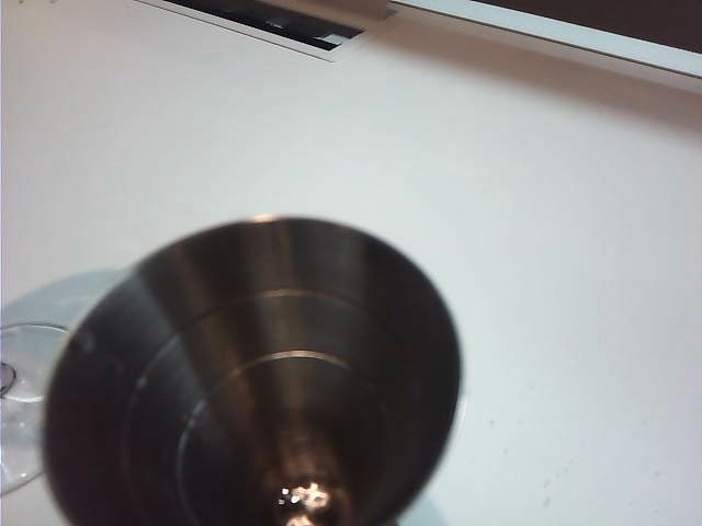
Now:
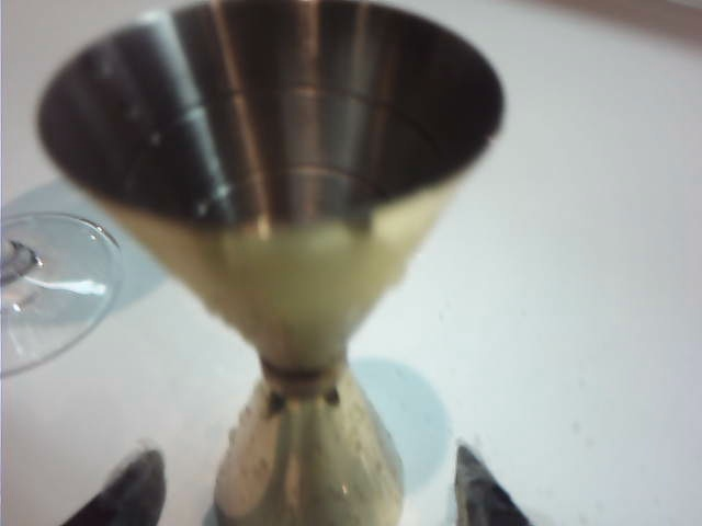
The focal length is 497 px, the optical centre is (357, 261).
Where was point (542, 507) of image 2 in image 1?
out of view
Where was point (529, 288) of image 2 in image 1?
[494, 391]
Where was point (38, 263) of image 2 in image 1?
[21, 381]
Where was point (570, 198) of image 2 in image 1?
[538, 291]
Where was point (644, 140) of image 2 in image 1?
[611, 226]
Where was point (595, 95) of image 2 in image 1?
[564, 179]
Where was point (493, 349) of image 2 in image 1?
[457, 459]
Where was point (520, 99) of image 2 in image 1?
[491, 185]
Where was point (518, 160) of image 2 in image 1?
[487, 251]
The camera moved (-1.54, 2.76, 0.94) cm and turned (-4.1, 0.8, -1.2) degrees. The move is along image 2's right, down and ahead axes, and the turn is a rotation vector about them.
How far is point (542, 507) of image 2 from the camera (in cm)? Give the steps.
Match in image 1: out of view, so can't triangulate
Depth by eye ≈ 14.0 cm
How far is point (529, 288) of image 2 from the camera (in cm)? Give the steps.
Match in image 1: (494, 391)
Lens distortion: small
Without the rotation = (494, 391) rotated by (4.1, -0.8, 1.2) degrees = (482, 356)
Disparity in y = 356 - 288 = 68 px
Pixels from centre = 356 - 261 = 95 px
Depth = (focal length · move down - pixels from centre · move ahead) / disparity = (497 · 2.76 - 95 · 0.94) / 68 = (1371.72 - 89.3) / 68 = 1282.42 / 68 = 18.9 cm
